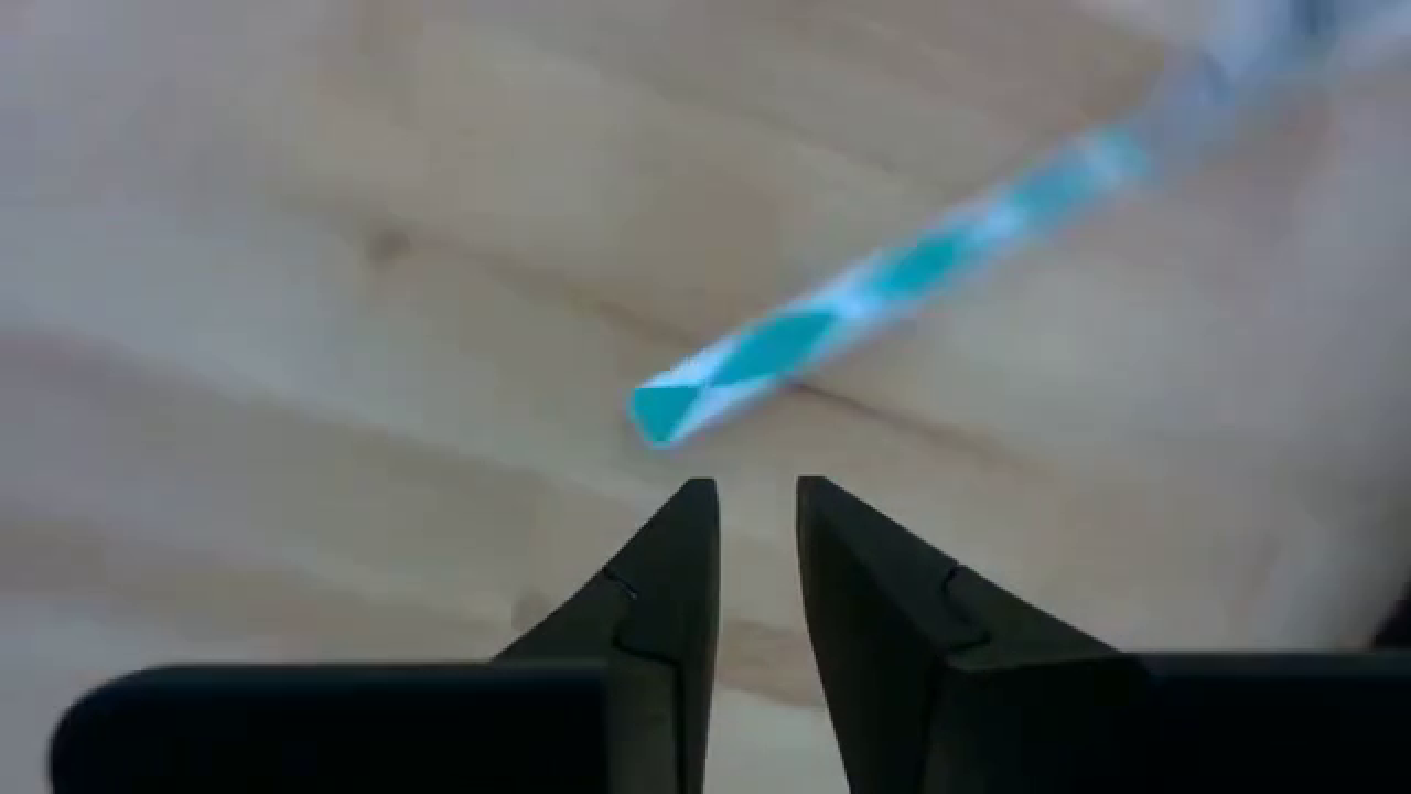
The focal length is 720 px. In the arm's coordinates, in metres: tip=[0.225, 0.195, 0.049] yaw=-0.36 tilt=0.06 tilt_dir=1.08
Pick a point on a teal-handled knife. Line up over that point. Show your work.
Teal-handled knife: at (885, 298)
Where the gripper would land: (750, 404)
Error right in the image ≈ 0.030 m
Error up in the image ≈ 0.023 m
Image right, in the arm's axes = (cos(yaw), sin(yaw)) = (cos(-0.36), sin(-0.36)) = (0.936, -0.352)
Image up, in the arm's axes = (-sin(yaw), cos(yaw)) = (0.352, 0.936)
Move = error right × image right + error up × image up = 0.030 × (0.936, -0.352) + 0.023 × (0.352, 0.936) = (0.036, 0.011) m
Goal = tip + move = (0.225, 0.195) + (0.036, 0.011) = (0.261, 0.206) m
Distance to move = √(0.036² + 0.011²) = 0.038 m
Lined up before the move (within 0.02 m)? 0.038 ≥ 0.02, so no
